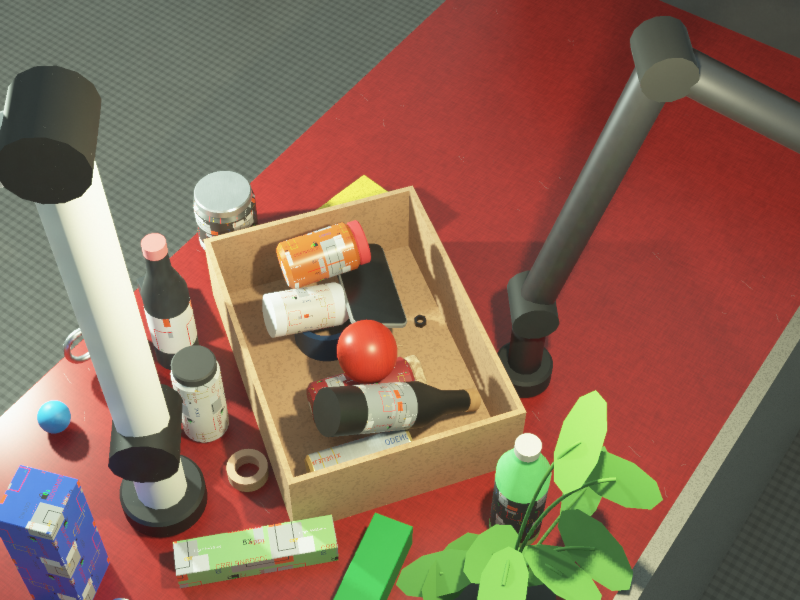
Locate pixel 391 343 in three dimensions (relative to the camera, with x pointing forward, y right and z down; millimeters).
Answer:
(1552, -11, 54)

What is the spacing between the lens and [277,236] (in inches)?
67.33

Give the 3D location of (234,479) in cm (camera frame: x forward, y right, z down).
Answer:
(156.2, -20.8, 22.5)

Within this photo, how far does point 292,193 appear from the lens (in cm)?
189.2

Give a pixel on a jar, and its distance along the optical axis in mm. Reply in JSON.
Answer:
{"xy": [200, 393], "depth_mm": 1524}

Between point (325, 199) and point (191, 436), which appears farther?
point (325, 199)

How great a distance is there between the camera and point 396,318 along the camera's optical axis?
163.7 cm

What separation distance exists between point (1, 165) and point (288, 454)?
2.233 ft

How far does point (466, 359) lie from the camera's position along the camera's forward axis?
5.514 feet

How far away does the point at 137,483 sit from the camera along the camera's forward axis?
1.48 meters

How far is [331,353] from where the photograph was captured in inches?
66.18

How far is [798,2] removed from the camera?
2.02 meters

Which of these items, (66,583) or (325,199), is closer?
(66,583)

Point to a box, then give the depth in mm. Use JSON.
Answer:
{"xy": [255, 551], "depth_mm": 1483}

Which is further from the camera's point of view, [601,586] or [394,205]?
[394,205]

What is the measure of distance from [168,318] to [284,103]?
174.2 centimetres

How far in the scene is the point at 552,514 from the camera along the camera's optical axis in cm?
155.6

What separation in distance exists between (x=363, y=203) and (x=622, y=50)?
0.64m

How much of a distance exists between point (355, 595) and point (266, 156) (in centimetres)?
185.7
